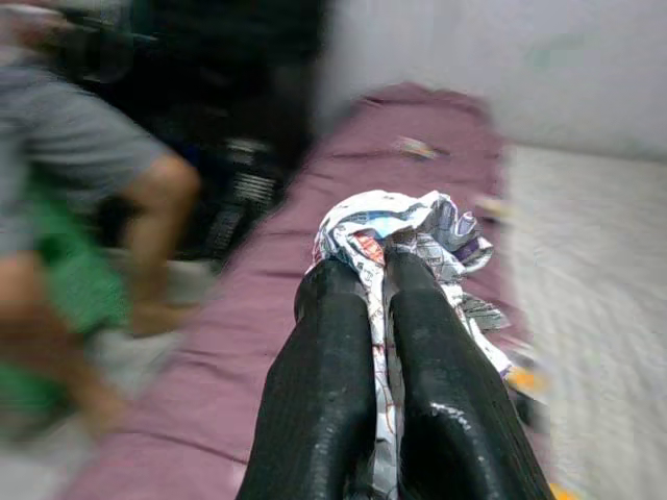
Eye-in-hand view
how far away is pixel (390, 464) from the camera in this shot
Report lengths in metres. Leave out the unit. 0.067
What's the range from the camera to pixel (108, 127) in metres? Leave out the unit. 0.897
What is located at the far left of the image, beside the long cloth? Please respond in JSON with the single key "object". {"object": "seated person"}
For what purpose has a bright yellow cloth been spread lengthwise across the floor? The cloth is maroon, not yellow; its purpose is not evident.
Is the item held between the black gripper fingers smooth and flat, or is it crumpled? It is crumpled.
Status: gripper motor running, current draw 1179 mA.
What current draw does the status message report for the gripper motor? The reported current draw is 1179 mA.
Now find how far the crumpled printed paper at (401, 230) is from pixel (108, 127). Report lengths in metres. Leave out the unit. 0.972
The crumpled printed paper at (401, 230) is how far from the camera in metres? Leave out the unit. 0.095
